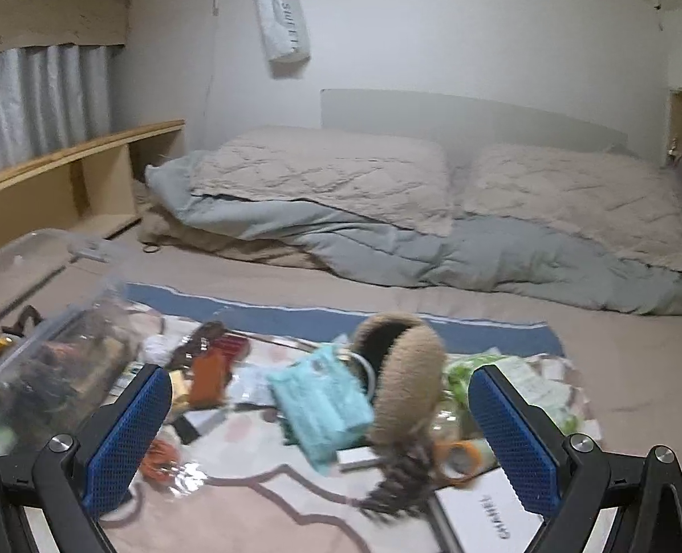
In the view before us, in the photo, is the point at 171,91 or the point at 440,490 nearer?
the point at 440,490

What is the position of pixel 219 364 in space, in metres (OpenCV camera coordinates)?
(-0.175, 0.128, 0.479)

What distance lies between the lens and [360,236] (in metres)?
0.787

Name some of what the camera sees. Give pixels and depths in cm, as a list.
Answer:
- white box (496,529): 24.7 cm
- tan earmuffs (405,376): 34.8 cm
- blanket (216,535): 27.9 cm
- hair clip (398,478): 30.8 cm

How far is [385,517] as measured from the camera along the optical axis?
314mm

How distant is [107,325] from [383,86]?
106.3 centimetres

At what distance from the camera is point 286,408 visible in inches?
16.28

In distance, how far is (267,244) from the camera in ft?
2.798

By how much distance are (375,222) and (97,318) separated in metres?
0.595

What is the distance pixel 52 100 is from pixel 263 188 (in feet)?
2.946

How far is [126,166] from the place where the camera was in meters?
0.956

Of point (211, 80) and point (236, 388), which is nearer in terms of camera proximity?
point (236, 388)

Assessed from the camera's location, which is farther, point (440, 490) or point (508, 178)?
point (508, 178)

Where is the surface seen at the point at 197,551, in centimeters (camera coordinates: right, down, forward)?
(-14.2, 28.5, 25.7)

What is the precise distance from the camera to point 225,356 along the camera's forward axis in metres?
0.501

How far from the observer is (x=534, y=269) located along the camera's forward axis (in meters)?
0.710

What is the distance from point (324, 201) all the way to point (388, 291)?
9.98 inches

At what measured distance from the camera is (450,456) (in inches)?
12.48
